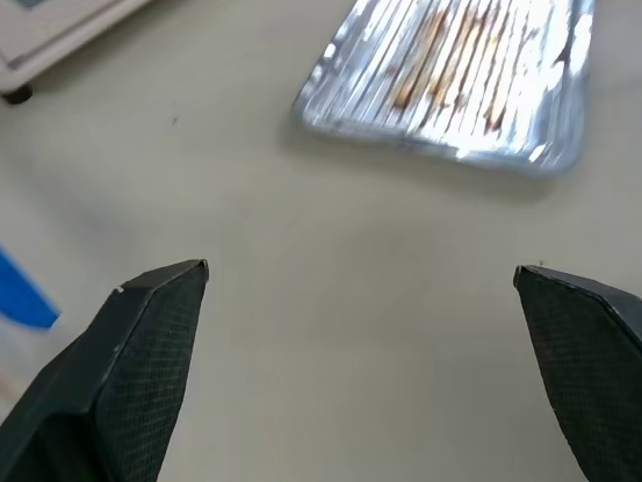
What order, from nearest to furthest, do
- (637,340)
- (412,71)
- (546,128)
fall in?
(637,340) < (546,128) < (412,71)

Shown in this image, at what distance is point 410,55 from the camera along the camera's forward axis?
0.280 meters

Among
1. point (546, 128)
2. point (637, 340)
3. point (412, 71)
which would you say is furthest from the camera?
point (412, 71)

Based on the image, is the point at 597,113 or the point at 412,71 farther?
the point at 412,71

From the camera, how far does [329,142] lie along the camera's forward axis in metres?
0.240

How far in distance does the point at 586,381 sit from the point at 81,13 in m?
0.291

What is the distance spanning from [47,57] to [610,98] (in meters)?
0.301

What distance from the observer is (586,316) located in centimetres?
7.4

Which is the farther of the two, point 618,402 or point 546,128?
point 546,128

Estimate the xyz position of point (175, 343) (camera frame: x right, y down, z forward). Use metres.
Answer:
(-0.026, 0.018, 0.081)

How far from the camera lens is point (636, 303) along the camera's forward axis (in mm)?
71

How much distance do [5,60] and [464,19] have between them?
0.268 metres

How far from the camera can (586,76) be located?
0.828ft

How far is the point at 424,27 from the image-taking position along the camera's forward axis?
0.295 m

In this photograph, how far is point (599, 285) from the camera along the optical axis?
0.078m

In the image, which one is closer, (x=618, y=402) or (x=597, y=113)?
(x=618, y=402)

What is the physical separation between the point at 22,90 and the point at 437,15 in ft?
0.878

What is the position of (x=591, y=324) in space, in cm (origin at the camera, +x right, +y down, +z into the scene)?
(4.4, 1.4, 7.3)

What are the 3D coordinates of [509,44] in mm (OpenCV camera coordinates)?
(114, -120, 278)

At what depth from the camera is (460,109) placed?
244 millimetres

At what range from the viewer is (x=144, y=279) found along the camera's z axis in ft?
0.266

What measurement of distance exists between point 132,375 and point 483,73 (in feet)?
0.851

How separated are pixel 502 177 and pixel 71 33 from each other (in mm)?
239
